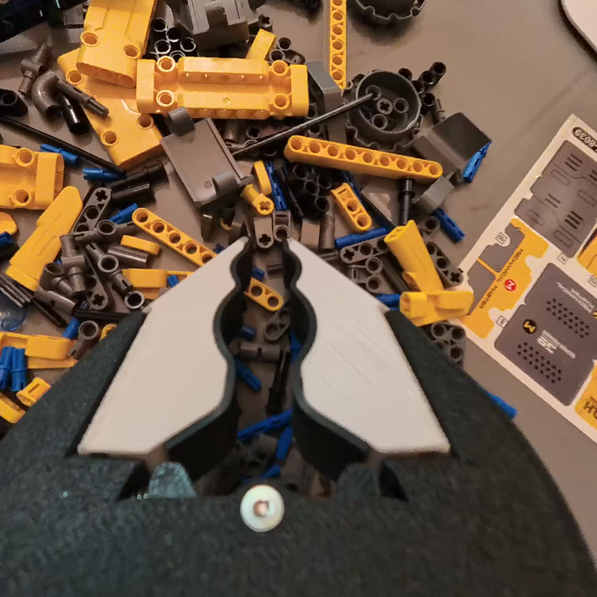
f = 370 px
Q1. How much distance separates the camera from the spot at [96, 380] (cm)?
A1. 7.4 cm

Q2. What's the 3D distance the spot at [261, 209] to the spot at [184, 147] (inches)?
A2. 1.6 in

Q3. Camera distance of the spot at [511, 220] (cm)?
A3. 18.0 cm

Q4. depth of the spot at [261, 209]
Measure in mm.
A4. 151 mm

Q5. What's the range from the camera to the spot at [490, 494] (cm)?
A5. 6.2 cm

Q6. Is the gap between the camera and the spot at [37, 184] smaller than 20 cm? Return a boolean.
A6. True

